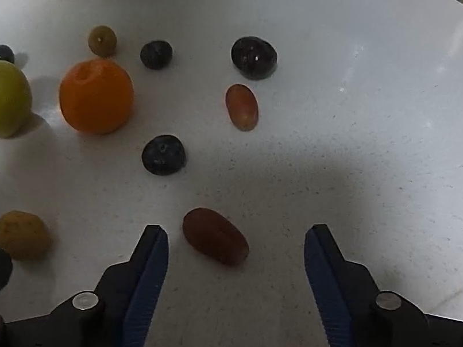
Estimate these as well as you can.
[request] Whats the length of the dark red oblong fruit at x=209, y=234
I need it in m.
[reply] 0.033 m
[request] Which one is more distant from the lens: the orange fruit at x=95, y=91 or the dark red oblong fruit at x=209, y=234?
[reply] The orange fruit
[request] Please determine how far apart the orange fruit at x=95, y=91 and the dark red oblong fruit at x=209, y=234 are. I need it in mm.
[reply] 99 mm
